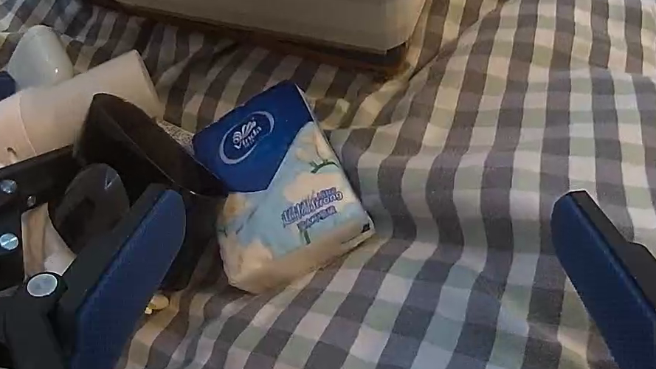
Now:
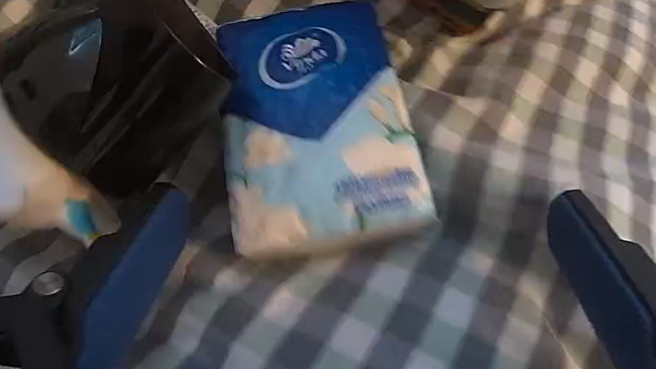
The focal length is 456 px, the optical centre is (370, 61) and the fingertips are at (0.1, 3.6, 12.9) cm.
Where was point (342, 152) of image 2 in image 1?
[282, 191]
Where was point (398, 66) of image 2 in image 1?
[336, 120]
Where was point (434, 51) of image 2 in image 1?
[365, 99]
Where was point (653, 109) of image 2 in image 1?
[575, 72]
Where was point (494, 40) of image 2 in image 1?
[418, 72]
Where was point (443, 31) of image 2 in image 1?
[374, 81]
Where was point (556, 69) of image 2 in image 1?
[467, 74]
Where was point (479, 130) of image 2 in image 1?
[401, 146]
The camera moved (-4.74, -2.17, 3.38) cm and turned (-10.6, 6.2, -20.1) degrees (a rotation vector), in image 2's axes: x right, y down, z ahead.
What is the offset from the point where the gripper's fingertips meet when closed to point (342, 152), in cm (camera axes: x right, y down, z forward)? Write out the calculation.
Match in image 1: (282, 191)
Lens distortion: small
Corrected for the turn = (282, 191) rotated by (10.6, -6.2, 20.1) degrees = (208, 61)
Disparity in x = 208 − 342 = -134 px
Pixels from centre = 208 − 370 = -162 px
Depth = (focal length × move right − pixels from centre × move ahead) / disparity = (456 × (-4.74) − (-162) × 3.38) / (-134) = (-2161.44 − (-547.56)) / (-134) = -1613.88 / (-134) = 12.0 cm
Right of the camera = (x − centre x) × depth / focal length = (342 − 370) × 12.0 / 456 = -0.7 cm
Down from the camera = (y − centre y) × depth / focal length = (152 − 61) × 12.0 / 456 = 2.4 cm
From the fingertips = (right, down, depth) − fingertips = (-0.7, 2.4, 12.0) − (0.1, 3.6, 12.9) = (-0.8, -1.2, -0.9) cm
Between the fingers? maybe
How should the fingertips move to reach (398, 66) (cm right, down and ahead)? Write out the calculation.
Match in image 1: (336, 120)
Lens distortion: small
Corrected for the turn = (336, 120) rotated by (10.6, -6.2, 20.1) degrees = (283, 13)
Disparity in x = 283 − 398 = -115 px
Pixels from centre = 283 − 370 = -87 px
Depth = (focal length × move right − pixels from centre × move ahead) / disparity = (456 × (-4.74) − (-87) × 3.38) / (-115) = (-2161.44 − (-294.06)) / (-115) = -1867.38 / (-115) = 16.2 cm
Right of the camera = (x − centre x) × depth / focal length = (398 − 370) × 16.2 / 456 = 1.0 cm
Down from the camera = (y − centre y) × depth / focal length = (66 − 61) × 16.2 / 456 = 0.2 cm
From the fingertips = (right, down, depth) − fingertips = (1.0, 0.2, 16.2) − (0.1, 3.6, 12.9) = (0.9, -3.4, 3.3) cm
Between the fingers? no
